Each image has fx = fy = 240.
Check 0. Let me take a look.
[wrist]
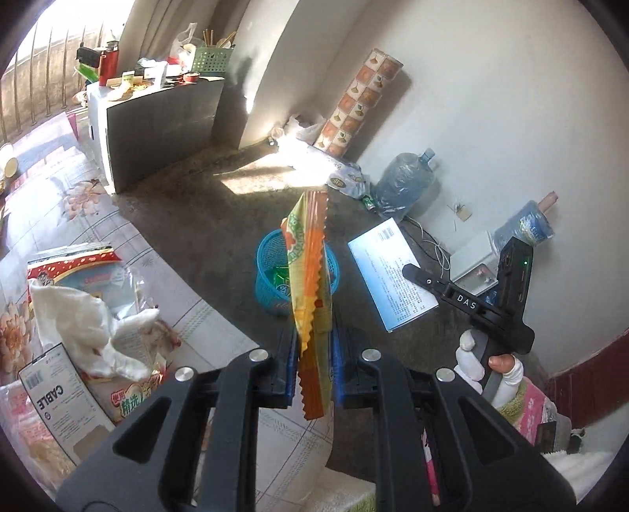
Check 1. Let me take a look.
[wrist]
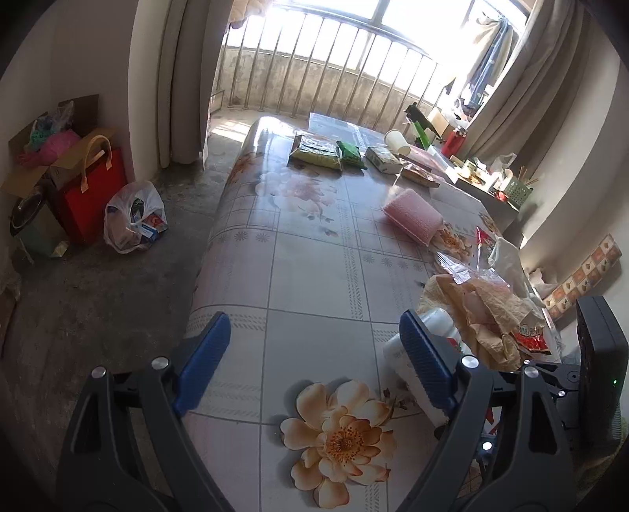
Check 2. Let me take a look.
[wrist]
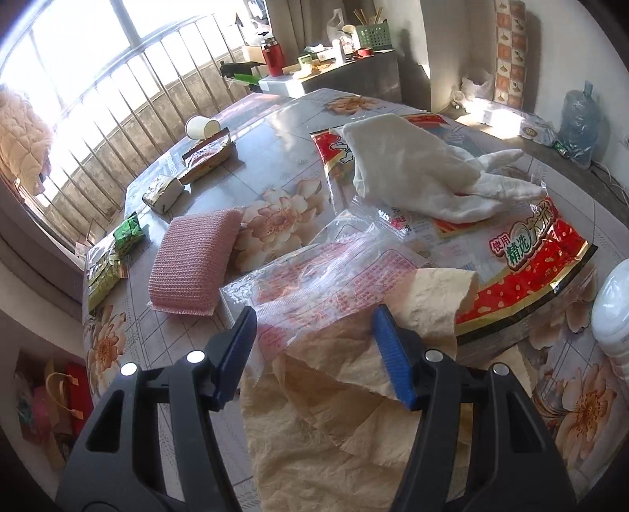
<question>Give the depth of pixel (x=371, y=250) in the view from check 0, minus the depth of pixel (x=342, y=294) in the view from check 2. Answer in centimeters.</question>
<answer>19.2 centimeters</answer>
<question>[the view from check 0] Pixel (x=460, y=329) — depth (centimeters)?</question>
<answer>120.7 centimeters</answer>
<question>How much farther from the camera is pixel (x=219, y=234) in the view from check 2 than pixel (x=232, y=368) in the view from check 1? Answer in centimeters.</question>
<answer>3.5 centimeters</answer>
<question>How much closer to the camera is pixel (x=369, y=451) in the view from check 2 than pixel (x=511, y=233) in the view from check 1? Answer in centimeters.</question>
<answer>108.1 centimeters</answer>
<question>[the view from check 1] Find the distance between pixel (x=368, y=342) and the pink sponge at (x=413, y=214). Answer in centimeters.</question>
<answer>20.3 centimeters</answer>
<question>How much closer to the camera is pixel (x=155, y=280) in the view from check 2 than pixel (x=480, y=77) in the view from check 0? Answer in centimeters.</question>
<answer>66.2 centimeters</answer>
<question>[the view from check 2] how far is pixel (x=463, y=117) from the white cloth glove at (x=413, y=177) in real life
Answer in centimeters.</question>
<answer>132.8 centimeters</answer>
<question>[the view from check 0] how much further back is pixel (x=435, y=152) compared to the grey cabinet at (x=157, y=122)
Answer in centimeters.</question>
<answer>57.4 centimeters</answer>
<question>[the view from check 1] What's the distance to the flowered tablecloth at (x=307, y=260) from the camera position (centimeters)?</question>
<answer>25.5 centimeters</answer>
